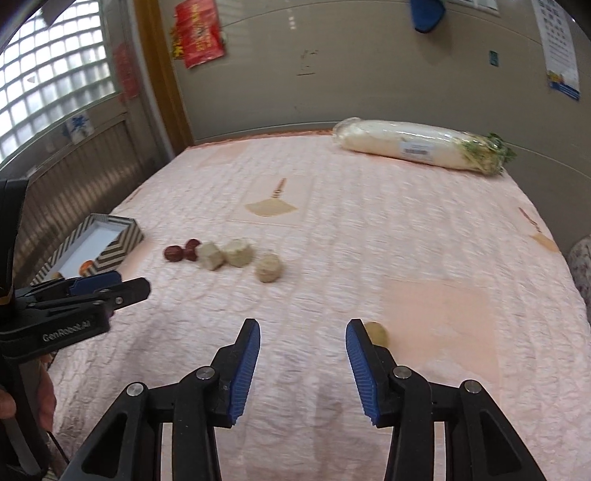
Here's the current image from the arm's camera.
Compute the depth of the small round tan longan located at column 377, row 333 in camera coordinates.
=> 14.9 cm.
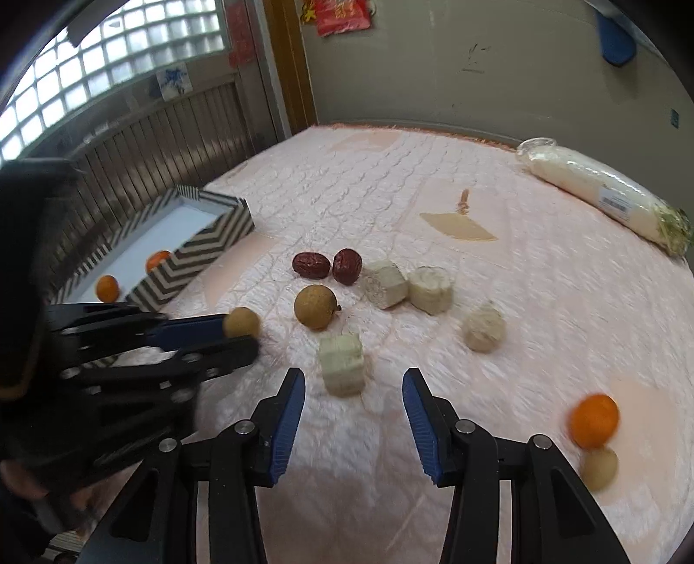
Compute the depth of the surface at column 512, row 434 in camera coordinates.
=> 11.0 cm.
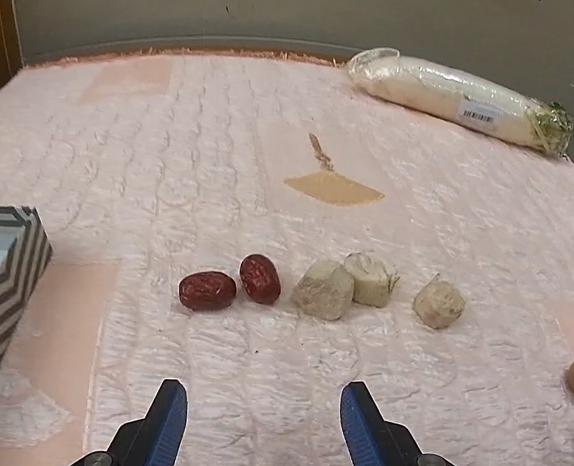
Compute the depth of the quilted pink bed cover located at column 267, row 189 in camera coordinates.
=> 27.0 cm.
